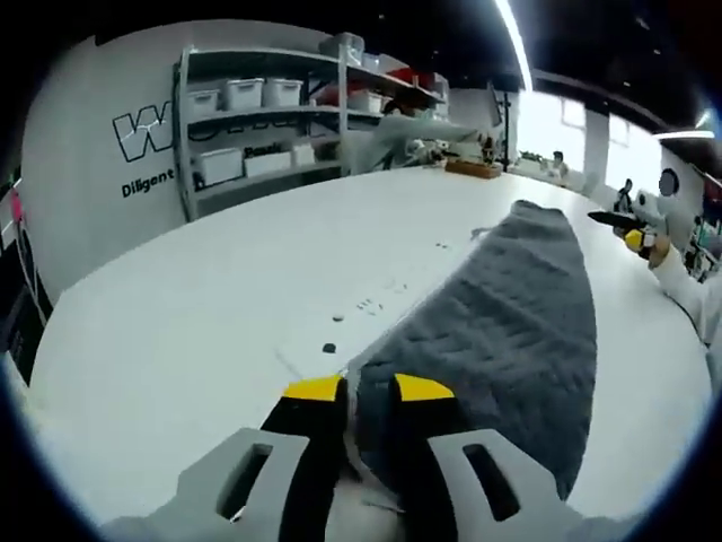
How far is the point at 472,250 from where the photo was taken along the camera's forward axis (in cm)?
32.0

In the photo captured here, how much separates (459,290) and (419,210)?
0.30m

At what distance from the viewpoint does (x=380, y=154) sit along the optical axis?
140.6cm

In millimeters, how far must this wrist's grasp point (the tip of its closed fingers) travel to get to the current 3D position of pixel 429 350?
61

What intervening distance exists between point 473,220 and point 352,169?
4.116 ft

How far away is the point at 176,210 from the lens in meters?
1.62

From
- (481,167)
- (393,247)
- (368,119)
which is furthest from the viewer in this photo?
(368,119)

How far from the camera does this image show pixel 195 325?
19.3 centimetres

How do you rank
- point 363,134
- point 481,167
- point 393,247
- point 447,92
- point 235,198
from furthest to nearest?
point 447,92 → point 235,198 → point 363,134 → point 481,167 → point 393,247

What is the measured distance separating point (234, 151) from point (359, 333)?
6.640ft

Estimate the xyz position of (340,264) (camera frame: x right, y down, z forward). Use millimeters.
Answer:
(-30, -7, 291)

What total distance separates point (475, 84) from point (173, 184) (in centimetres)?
619.5

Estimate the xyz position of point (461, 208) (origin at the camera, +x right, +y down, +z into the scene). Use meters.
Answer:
(0.226, -0.145, 0.515)

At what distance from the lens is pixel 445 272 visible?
268 mm

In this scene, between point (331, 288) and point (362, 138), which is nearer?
point (331, 288)

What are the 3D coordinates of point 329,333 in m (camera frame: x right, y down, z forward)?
(-0.029, 0.052, 0.191)

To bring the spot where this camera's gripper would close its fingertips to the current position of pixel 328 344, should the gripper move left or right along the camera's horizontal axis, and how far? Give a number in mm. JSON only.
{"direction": "left", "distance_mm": 26}

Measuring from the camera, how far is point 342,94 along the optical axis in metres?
1.85

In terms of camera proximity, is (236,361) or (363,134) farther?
(363,134)

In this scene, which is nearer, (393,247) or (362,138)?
(393,247)

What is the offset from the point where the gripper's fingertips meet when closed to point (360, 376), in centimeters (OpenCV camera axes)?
(0.0, 1.3, 1.0)

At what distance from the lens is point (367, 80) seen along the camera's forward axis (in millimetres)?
2390

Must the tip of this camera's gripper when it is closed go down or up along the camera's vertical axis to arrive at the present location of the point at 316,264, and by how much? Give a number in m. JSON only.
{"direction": "up", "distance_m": 0.057}

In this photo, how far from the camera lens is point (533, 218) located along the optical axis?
0.46 metres

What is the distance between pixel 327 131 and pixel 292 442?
310.8 cm

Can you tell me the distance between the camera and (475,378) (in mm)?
137

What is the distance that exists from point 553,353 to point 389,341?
5.48 inches
